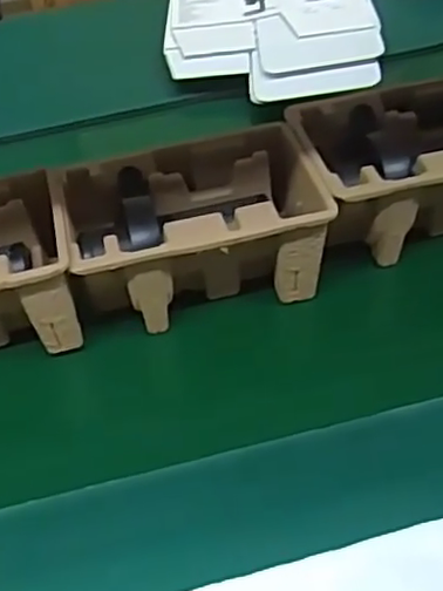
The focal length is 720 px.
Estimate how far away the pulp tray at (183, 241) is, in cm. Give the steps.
Edge pixels: (69, 263), (336, 203)
Physical size ≈ 25.0 cm
Size in the image = sqrt((336 - 69)^2 + (263 - 203)^2) = 274 px
Depth = focal length * physical size / size in the image = 720 * 25.0 / 274 = 65.7 cm
